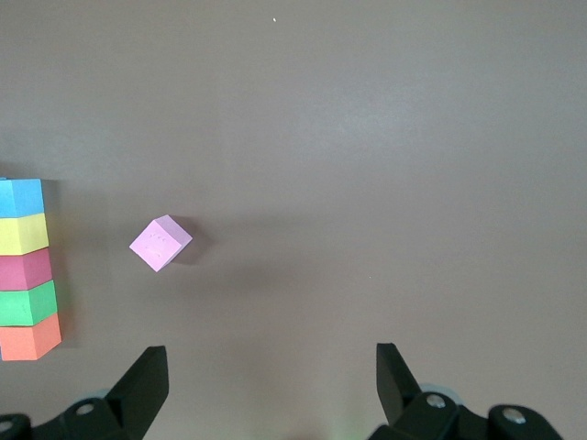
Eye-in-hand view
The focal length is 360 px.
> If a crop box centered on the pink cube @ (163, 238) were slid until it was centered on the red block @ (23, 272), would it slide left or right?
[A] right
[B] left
B
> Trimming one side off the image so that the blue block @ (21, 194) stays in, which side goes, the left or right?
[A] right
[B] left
A
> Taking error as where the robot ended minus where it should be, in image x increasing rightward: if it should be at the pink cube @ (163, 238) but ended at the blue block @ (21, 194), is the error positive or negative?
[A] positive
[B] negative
B
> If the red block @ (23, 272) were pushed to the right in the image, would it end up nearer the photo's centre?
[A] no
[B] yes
B
